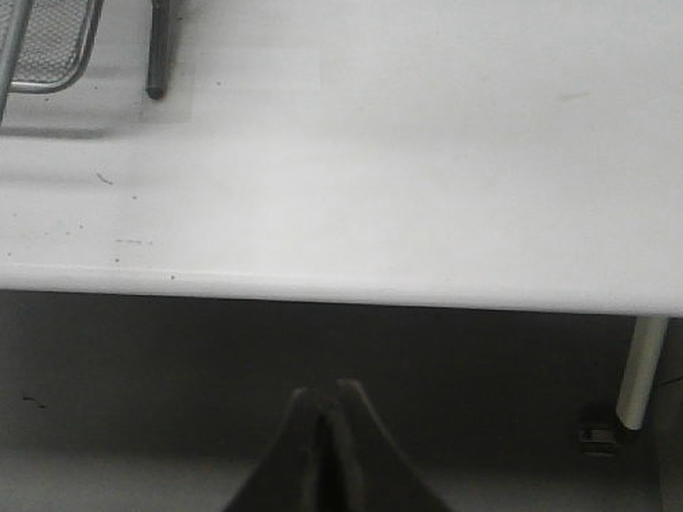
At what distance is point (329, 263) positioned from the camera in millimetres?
355

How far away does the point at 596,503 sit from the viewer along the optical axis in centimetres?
96.1

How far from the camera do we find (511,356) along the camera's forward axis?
3.398ft

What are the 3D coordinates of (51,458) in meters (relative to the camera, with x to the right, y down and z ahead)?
(-0.436, 0.305, 0.992)

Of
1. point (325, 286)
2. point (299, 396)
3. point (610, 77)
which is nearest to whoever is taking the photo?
point (299, 396)

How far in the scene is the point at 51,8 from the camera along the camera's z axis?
0.394 metres

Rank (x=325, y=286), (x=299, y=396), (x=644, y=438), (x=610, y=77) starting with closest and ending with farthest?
(x=299, y=396) → (x=325, y=286) → (x=610, y=77) → (x=644, y=438)

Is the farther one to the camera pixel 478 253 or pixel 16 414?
pixel 16 414

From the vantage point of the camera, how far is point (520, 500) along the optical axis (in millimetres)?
968

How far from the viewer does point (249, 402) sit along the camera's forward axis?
3.345 ft

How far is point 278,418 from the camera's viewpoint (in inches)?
39.89

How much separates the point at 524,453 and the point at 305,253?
2.463 feet

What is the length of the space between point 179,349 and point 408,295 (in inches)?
29.95

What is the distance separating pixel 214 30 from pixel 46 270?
0.174 meters

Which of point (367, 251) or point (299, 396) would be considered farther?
point (367, 251)

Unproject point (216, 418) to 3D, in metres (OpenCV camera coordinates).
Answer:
(-0.192, 0.249, 1.013)

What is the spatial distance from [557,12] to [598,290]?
6.93 inches

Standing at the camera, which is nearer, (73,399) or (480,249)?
(480,249)

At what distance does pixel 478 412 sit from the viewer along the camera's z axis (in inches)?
39.67

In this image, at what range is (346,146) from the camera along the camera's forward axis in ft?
1.243

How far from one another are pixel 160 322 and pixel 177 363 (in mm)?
71

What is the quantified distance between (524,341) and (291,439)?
1001mm

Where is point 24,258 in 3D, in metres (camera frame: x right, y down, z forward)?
(-0.170, 0.001, 0.354)
